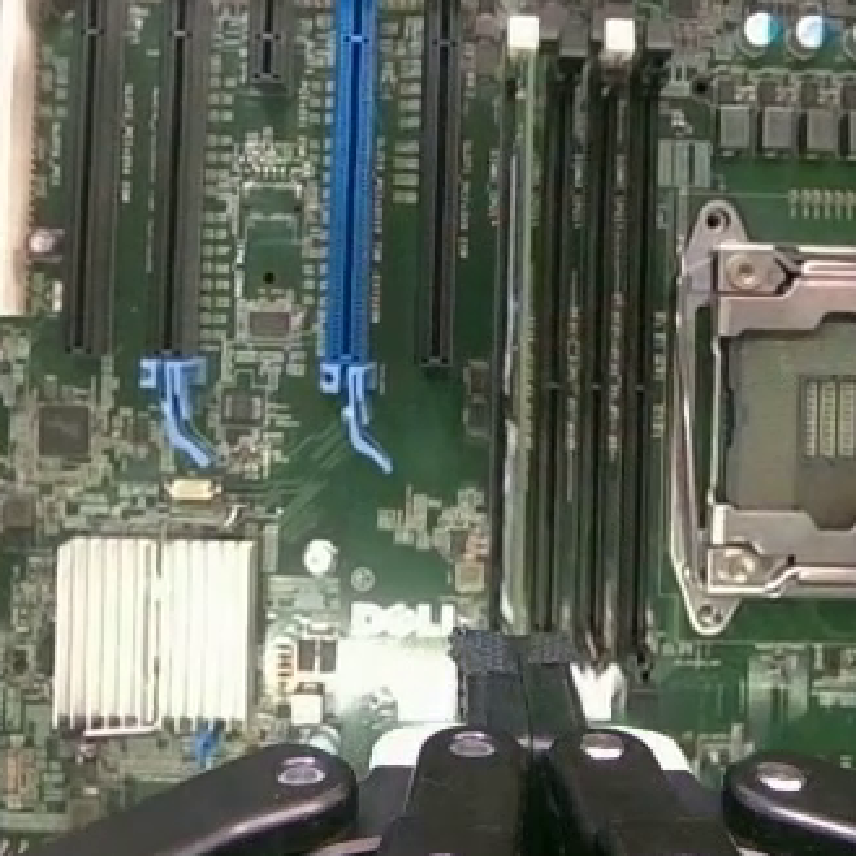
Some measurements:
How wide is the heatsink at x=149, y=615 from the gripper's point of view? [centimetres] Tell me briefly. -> Edge to edge, the heatsink at x=149, y=615 spans 5 centimetres.
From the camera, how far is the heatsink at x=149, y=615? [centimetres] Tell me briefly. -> The estimated depth of the heatsink at x=149, y=615 from the camera is 24 centimetres.
